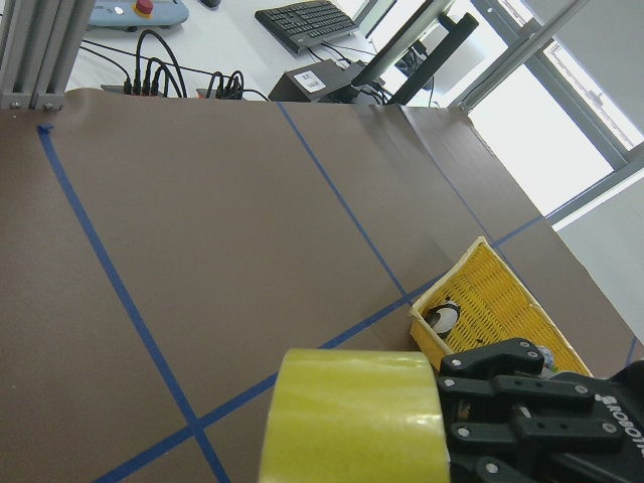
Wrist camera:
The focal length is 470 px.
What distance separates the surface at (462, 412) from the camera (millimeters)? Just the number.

198

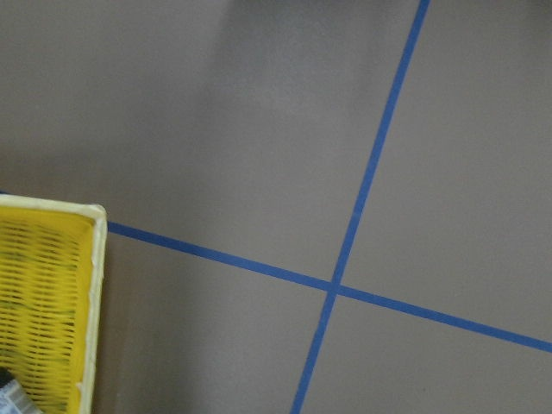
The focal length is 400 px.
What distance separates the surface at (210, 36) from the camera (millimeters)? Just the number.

381

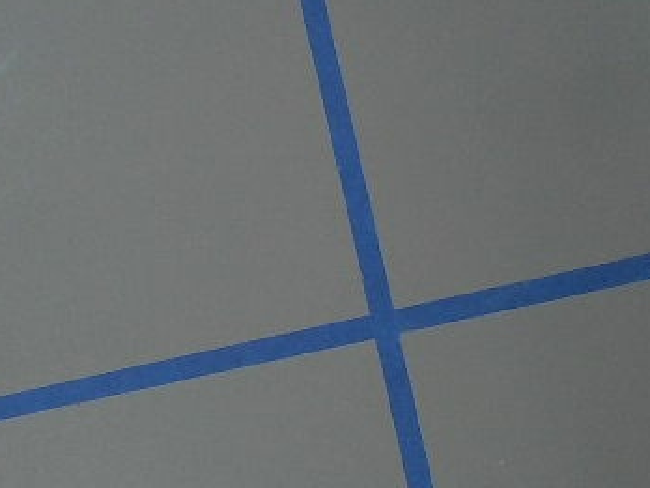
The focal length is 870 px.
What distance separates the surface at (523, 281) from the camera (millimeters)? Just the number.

351

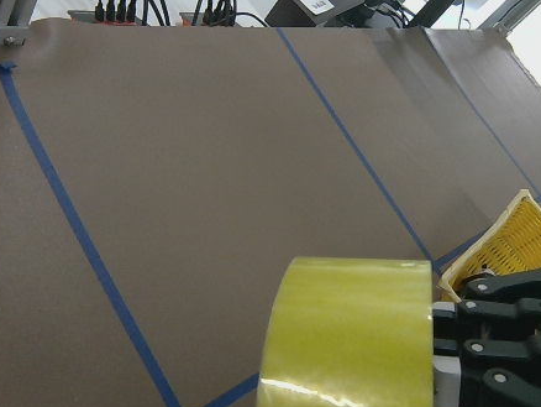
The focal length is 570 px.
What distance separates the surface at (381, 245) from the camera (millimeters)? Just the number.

680

